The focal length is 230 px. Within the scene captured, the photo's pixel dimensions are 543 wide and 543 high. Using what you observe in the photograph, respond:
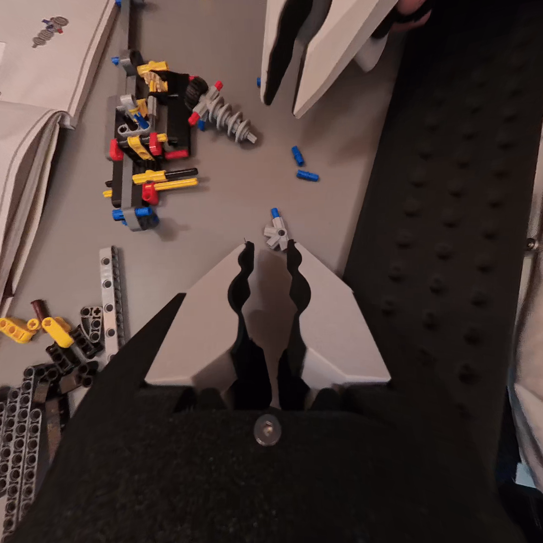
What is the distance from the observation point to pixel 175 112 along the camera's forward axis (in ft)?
0.575

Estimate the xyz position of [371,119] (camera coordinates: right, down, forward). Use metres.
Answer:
(0.078, -0.119, 0.179)

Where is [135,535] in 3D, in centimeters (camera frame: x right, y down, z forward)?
(-2.2, 4.3, 3.7)

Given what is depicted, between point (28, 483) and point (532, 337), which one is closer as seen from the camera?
point (28, 483)

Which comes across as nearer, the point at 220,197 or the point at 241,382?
the point at 241,382

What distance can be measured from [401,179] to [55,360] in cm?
25.0

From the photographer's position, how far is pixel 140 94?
0.606 feet

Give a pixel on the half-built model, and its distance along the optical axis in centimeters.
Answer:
(147,138), 15.2 centimeters

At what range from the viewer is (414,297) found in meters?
0.133

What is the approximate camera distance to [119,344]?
14.7 centimetres

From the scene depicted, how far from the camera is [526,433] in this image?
0.645ft

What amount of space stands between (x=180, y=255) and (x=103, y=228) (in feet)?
0.205

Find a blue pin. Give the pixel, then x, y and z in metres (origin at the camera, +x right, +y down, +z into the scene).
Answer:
(275, 213), at (0.003, -0.041, 0.161)

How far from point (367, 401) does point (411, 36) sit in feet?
0.873

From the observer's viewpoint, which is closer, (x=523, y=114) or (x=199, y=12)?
(x=523, y=114)

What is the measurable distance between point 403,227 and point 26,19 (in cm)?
35.9

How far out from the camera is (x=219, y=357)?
0.226 feet

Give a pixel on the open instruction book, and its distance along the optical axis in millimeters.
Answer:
(44, 76), 187 millimeters

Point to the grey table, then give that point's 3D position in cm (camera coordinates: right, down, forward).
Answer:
[235,182], at (-2.8, -6.8, 17.2)

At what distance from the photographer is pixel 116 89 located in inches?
7.45

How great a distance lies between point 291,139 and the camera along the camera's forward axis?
0.582 ft
